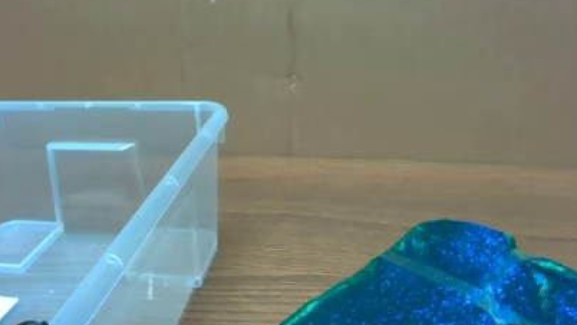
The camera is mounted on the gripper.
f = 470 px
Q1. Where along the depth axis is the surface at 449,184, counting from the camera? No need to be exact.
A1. 22 inches

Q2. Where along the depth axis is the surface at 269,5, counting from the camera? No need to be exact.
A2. 23 inches

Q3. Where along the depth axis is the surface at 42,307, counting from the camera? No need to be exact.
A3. 15 inches

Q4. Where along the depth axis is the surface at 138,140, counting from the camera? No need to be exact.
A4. 17 inches

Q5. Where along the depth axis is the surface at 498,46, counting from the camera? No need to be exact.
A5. 22 inches

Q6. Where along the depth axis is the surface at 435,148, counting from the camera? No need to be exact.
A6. 25 inches

